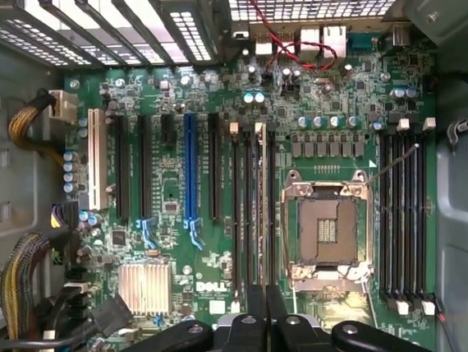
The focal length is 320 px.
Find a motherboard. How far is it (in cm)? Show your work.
Position in the image: (217, 180)
Edge pixels: (78, 203), (435, 190)
Apparent span = sqrt((435 - 78)**2 + (203 - 190)**2) = 357 px
Physical span ~ 30.9 cm
Distance from the camera = focal length * physical span / apparent span = 320 * 30.9 / 357 = 27.7 cm
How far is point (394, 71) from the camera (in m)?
0.271
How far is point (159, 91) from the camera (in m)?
0.284
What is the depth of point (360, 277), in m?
0.271
